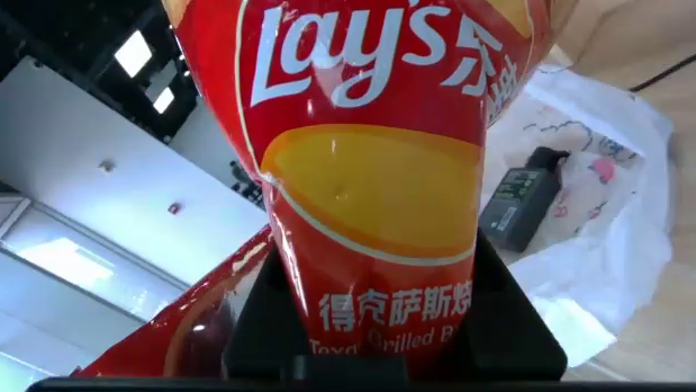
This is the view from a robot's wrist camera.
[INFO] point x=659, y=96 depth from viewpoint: 16 inches.
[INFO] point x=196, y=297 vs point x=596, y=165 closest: Point x=196, y=297.
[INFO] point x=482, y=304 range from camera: 3 inches.
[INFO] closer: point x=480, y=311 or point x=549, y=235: Point x=480, y=311.
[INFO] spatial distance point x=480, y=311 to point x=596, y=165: 17 inches.
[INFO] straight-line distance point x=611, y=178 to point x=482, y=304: 16 inches.
